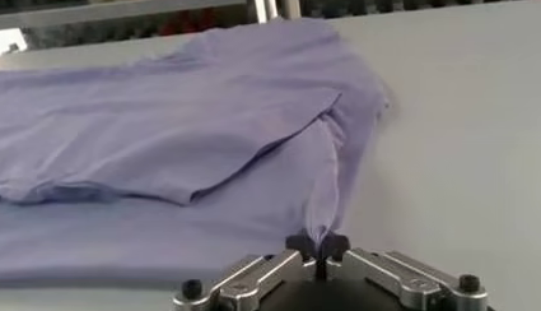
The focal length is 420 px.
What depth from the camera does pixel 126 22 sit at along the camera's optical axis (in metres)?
1.322

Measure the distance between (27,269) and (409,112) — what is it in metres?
0.276

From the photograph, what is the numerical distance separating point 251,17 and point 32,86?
0.556 meters

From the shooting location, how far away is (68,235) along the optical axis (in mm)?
285

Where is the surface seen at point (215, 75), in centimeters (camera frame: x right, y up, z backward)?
(-5.5, 8.1, -43.8)

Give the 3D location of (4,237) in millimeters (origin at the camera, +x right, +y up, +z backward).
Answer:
(-169, -52, -283)

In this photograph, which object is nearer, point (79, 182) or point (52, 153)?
point (79, 182)

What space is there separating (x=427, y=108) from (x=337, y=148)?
0.087 metres

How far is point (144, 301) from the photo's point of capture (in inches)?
9.48

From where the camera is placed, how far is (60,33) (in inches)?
53.10

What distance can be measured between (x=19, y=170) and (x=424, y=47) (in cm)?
37.6

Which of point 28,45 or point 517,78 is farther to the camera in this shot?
point 28,45

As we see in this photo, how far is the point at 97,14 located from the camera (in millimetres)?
1109

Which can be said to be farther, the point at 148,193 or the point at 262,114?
the point at 262,114

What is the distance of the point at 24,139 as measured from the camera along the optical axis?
1.274ft

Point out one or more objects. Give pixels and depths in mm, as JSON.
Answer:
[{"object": "shirt", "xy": [138, 129], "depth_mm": 368}]

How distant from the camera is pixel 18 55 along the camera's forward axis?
24.22 inches

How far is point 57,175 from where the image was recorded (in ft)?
1.059
